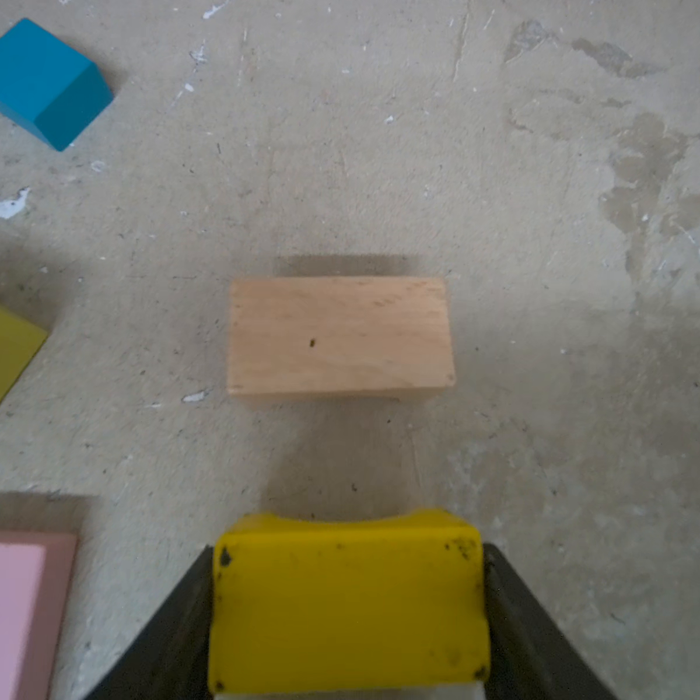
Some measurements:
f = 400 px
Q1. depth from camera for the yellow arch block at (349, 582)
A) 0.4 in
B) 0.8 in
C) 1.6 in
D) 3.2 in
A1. D

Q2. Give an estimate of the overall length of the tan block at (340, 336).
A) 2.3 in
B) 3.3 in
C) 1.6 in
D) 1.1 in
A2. A

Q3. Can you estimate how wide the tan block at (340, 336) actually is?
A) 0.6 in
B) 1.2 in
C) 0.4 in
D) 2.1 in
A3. B

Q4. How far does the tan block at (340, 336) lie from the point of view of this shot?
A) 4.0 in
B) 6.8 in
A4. A

